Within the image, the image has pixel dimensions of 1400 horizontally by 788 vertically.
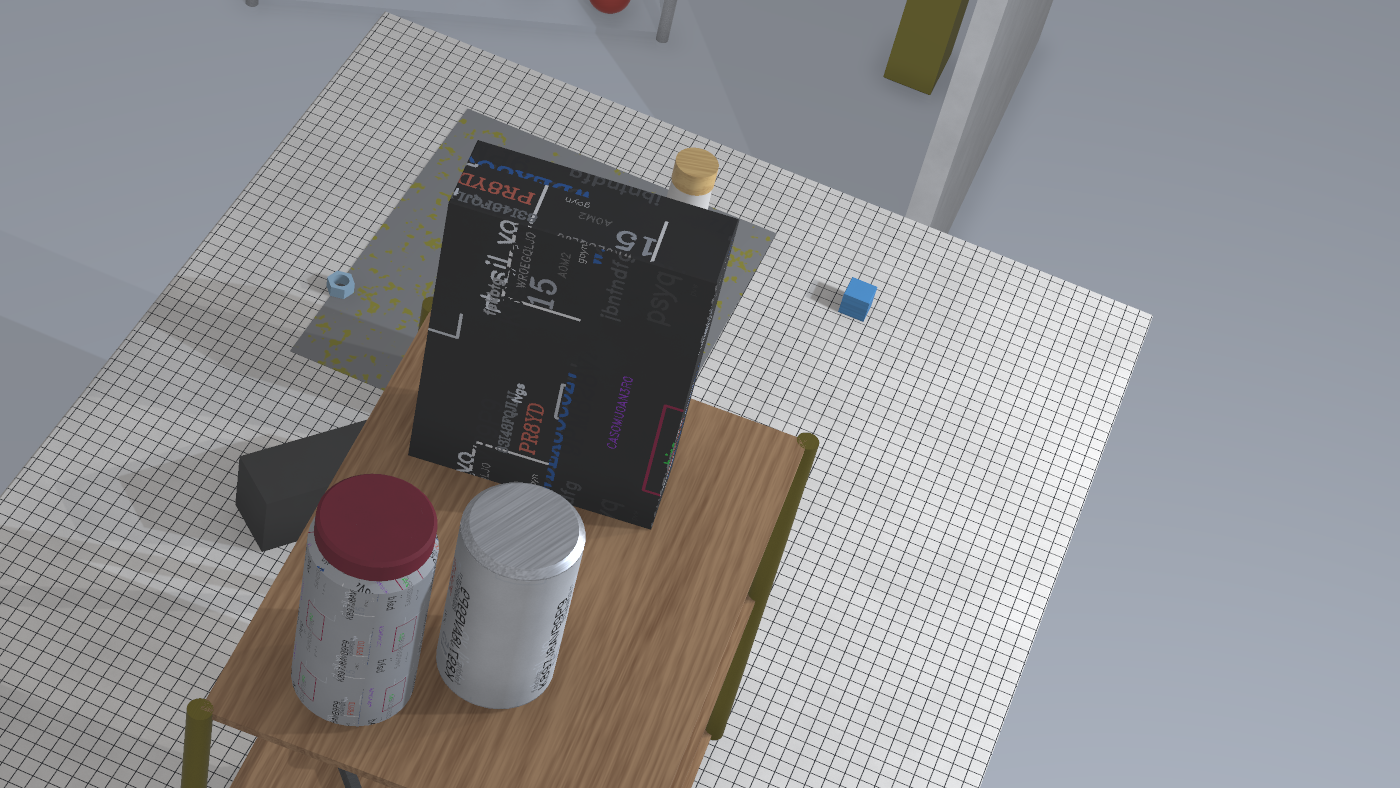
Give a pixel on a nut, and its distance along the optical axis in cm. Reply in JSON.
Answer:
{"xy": [340, 279], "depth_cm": 206.6}

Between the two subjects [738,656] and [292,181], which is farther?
[292,181]

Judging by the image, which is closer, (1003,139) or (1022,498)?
(1022,498)

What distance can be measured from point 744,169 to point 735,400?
0.273 metres

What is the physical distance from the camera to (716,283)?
1398 mm

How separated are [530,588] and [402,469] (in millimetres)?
212

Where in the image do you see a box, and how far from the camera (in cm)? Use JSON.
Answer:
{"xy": [567, 331], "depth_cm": 144.8}

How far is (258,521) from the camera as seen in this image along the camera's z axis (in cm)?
186.4

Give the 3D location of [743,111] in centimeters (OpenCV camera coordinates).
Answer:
(6.2, -40.1, 372.7)

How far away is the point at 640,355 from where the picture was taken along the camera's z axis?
144.8 centimetres

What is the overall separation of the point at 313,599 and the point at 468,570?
0.267ft

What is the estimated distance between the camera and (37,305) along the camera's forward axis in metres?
3.228

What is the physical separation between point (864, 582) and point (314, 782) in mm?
538

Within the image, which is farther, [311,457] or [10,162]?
[10,162]

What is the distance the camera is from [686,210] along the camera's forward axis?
1431mm

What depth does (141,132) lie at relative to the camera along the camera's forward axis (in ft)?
11.382

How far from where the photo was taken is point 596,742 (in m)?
1.437

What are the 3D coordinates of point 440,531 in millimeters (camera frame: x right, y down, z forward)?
(-150, 79, 1517)

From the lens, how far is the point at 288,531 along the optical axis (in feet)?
6.149
